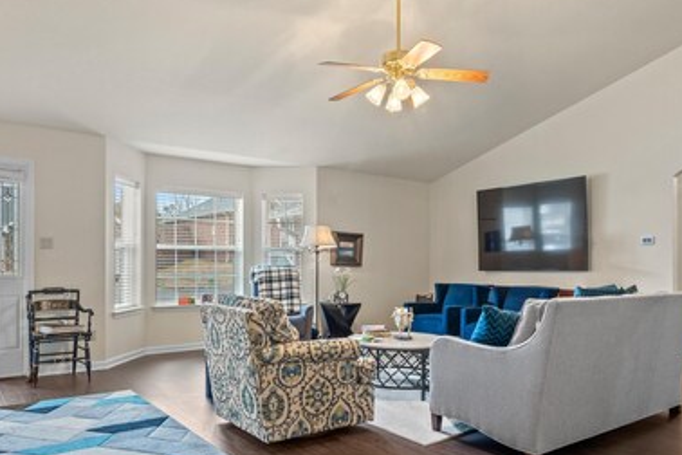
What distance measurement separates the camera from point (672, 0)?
5193mm

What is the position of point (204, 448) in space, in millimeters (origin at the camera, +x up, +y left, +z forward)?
(-1381, 852, 3256)

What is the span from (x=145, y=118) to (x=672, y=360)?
517 centimetres

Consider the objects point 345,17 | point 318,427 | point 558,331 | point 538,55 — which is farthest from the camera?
point 538,55

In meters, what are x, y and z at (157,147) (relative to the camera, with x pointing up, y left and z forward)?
(0.93, 2.17, 6.35)

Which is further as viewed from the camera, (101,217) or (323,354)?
(101,217)

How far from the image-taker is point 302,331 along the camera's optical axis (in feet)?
17.5

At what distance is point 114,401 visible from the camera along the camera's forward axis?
14.2 feet

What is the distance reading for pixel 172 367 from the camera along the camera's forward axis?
18.9ft

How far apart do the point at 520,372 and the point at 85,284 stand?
460 centimetres

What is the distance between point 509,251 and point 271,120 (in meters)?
3.72

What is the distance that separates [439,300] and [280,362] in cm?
406

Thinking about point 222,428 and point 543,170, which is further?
point 543,170

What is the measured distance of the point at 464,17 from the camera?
4.83 meters

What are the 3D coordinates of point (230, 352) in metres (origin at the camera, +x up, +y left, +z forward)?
(-0.85, 0.75, 3.57)

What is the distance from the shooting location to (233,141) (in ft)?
20.9

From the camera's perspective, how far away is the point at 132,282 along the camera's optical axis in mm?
6485

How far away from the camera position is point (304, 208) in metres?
7.40

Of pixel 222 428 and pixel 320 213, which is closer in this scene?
pixel 222 428

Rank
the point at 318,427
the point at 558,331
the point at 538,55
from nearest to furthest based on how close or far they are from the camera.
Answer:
the point at 558,331 < the point at 318,427 < the point at 538,55

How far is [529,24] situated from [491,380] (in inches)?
137

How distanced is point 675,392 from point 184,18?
4680mm

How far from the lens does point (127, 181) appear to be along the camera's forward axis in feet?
20.6
